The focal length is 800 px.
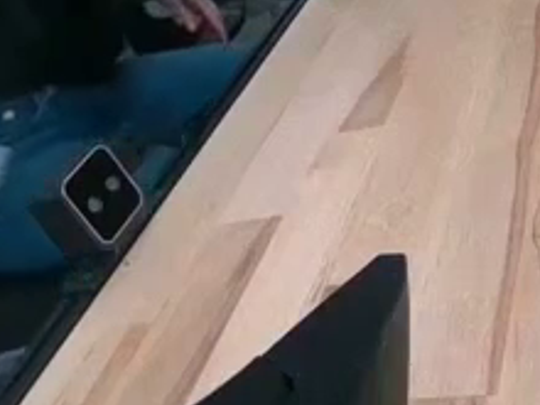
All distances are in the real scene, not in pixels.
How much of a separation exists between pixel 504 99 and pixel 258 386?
1.238ft

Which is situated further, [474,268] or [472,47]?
[472,47]

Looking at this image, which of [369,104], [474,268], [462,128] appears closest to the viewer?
[474,268]

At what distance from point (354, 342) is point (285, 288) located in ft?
0.981

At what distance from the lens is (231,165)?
19.55 inches

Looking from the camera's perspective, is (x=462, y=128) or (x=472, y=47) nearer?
(x=462, y=128)

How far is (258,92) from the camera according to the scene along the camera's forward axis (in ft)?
1.869

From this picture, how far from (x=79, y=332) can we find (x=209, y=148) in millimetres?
156

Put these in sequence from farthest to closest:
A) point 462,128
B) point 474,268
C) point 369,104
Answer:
point 369,104 → point 462,128 → point 474,268

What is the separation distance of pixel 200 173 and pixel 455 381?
26.2 cm

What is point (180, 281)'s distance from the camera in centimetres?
42.2

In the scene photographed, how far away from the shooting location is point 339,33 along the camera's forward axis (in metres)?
0.596

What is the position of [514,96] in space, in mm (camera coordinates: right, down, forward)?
(132, -57, 417)

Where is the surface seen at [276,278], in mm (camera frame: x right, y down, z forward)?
(5, 35, 386)

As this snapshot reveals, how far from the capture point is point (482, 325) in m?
0.299

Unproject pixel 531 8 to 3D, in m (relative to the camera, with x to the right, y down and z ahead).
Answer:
(0.169, -0.126, 0.492)

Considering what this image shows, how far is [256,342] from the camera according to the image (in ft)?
1.165

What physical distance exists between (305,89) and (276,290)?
20.2 centimetres

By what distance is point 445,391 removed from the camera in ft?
0.934

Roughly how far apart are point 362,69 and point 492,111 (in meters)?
0.134

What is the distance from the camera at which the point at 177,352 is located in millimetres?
377

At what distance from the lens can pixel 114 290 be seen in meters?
0.443
